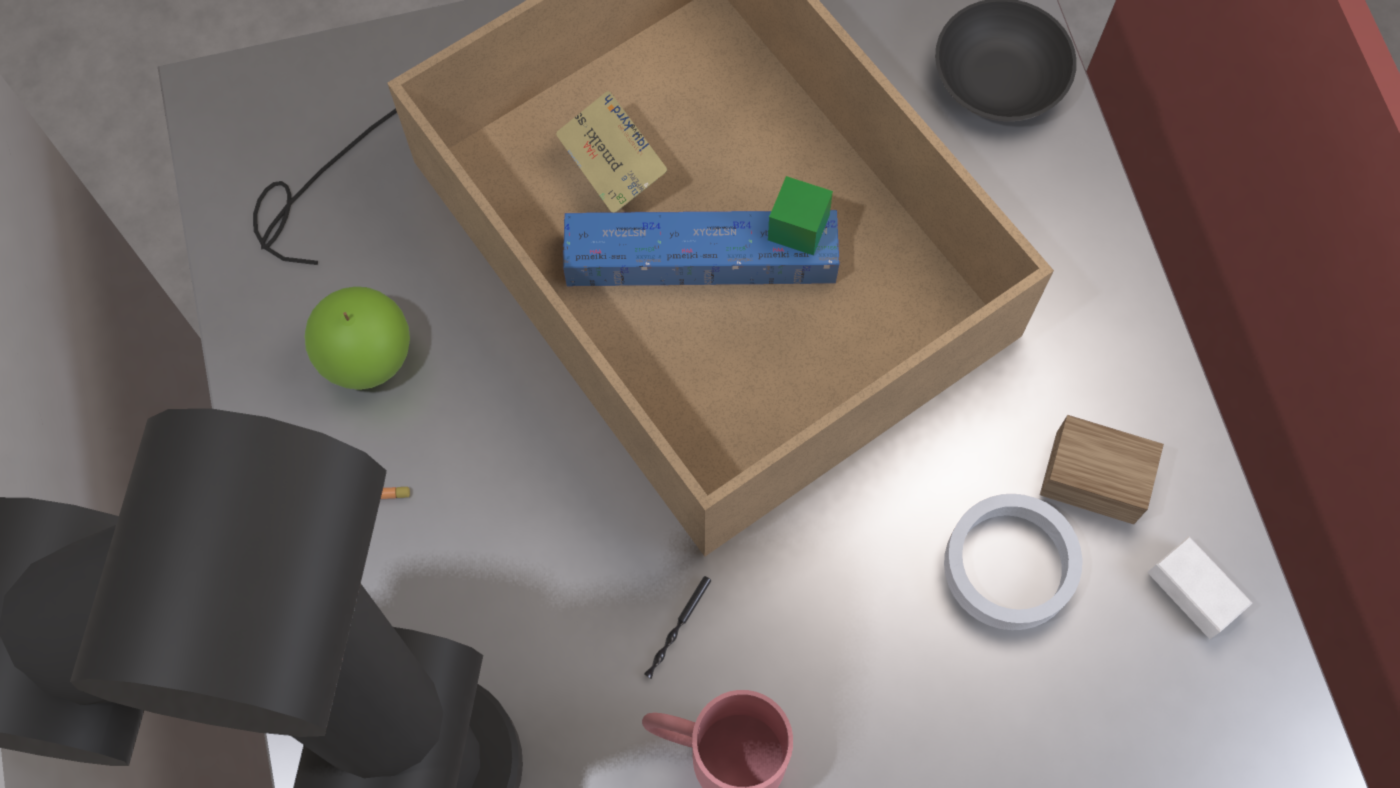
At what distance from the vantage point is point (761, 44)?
1325 millimetres

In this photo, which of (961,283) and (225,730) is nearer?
(961,283)

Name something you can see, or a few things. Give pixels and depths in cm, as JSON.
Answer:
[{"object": "block", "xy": [1101, 469], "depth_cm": 115.8}]

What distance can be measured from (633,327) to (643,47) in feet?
0.820

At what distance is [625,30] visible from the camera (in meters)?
1.312

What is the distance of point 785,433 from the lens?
1.206 metres

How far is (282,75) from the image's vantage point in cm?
131.9

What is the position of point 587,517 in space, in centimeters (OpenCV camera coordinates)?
(-8.3, 9.1, 118.7)

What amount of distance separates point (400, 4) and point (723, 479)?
148.1 cm

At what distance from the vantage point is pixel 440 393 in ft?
4.006

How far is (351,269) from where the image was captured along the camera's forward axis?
1.257 meters

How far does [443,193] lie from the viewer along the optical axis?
1252 mm

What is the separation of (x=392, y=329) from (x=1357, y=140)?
751 millimetres

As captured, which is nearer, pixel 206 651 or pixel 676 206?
pixel 206 651

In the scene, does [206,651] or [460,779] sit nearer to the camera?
[206,651]

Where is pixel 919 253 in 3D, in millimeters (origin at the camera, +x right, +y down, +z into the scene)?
(172, -110, 1259)

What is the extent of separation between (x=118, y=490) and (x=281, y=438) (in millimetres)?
838

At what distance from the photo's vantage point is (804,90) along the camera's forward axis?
130.9cm
